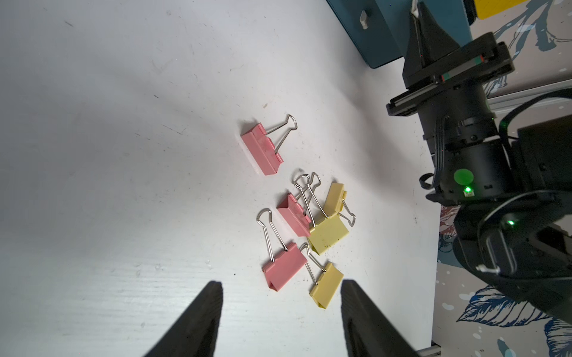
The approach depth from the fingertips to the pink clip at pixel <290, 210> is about 5 in.
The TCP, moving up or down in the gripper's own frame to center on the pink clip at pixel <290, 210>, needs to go 2 in down.
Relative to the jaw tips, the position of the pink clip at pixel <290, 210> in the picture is higher.
